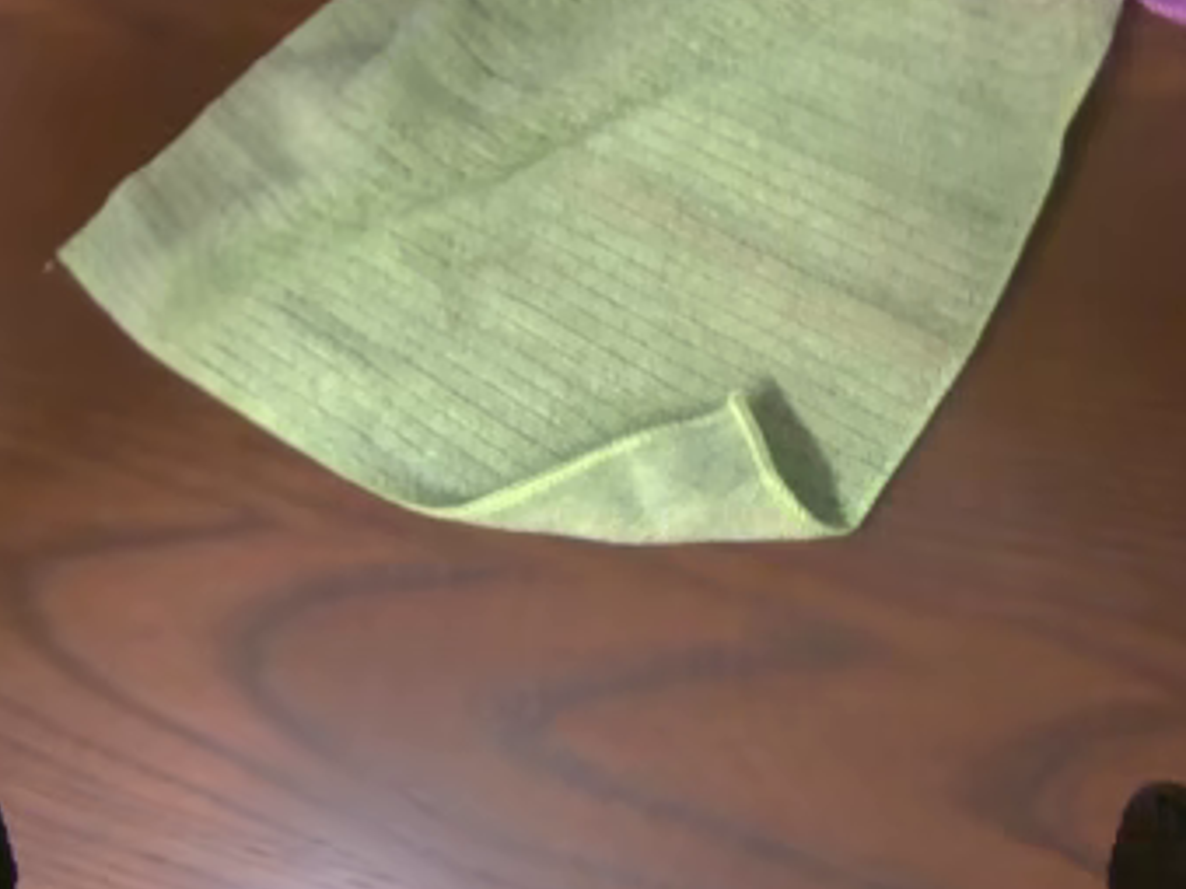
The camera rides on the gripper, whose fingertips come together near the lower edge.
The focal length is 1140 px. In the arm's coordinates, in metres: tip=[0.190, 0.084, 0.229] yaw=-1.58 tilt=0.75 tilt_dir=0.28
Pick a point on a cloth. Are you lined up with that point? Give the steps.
Cloth: at (627, 187)
Going straight down, the gripper lands at: (766, 820)
Error right in the picture ≈ -0.036 m
Error up in the picture ≈ 0.200 m
Picture right, in the arm's axes = (cos(yaw), sin(yaw)) = (cos(-1.58), sin(-1.58)) = (-0.009, -1.000)
Picture up, in the arm's axes = (-sin(yaw), cos(yaw)) = (1.000, -0.009)
Move = error right * picture right + error up * picture up = -0.036 * (-0.009, -1.000) + 0.200 * (1.000, -0.009) = (0.200, 0.034) m
Goal = tip + move = (0.190, 0.084) + (0.200, 0.034) = (0.390, 0.118) m
Length of the move = sqrt(0.200^2 + 0.034^2) = 0.203 m
Lined up (within 0.02 m)? 0.203 >= 0.02, so no
